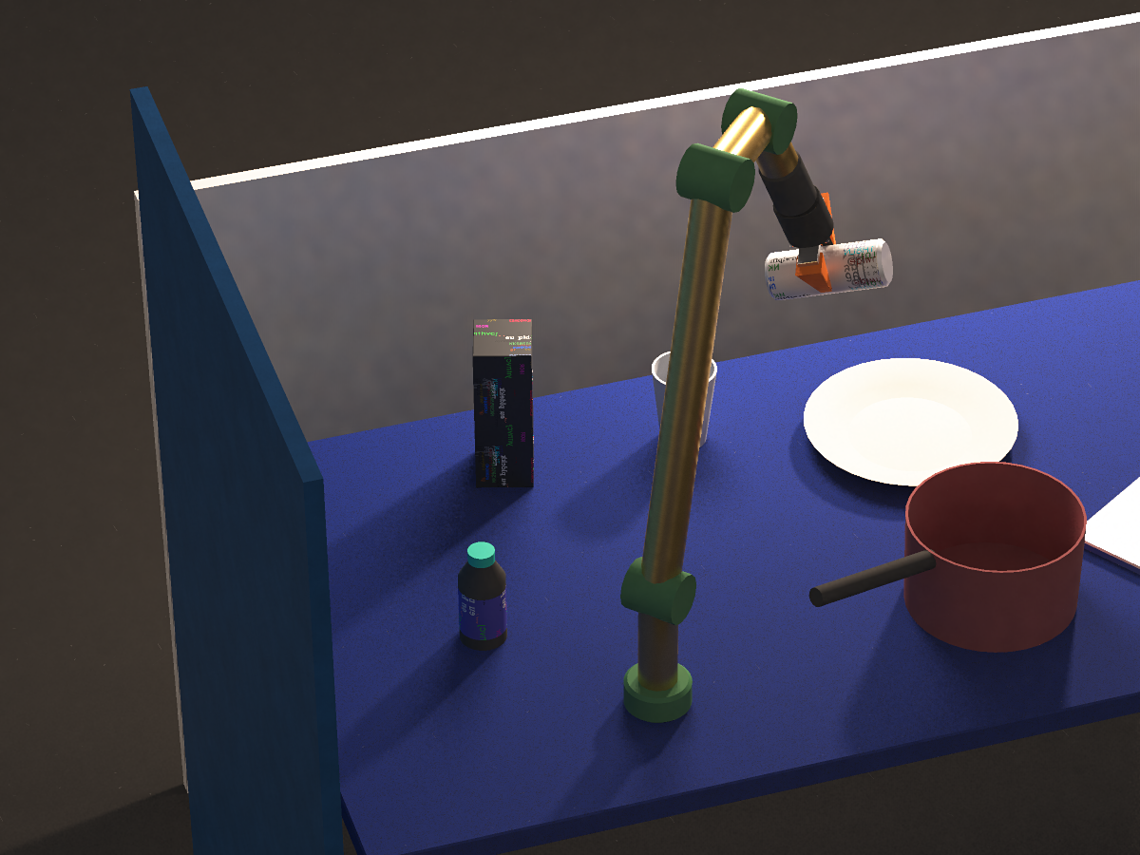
- camera to the bottle at pixel (482, 599) distance pls
(in m) Digits only.
= 4.54
- What's the z-distance of the plate at pixel (908, 419) from the camera? (in m) Digits only.
= 4.92
- I want to know how far the can at pixel (841, 268) is from the bottle at pixel (482, 599). (in m) Digits only.
= 0.54
- I want to know how far the spot at (592, 630) is from the camera. (in m) Digits only.
= 4.61
- How far does the camera sit from the can at pixel (841, 268)? (in m) Digits only.
= 4.55
- What is the true 3D distance from the plate at pixel (908, 419) to the spot at (795, 194)? (in m) Digits only.
= 0.55
- Could you estimate how far the box at pixel (503, 403) is from the camera? (in m) Digits only.
= 4.75
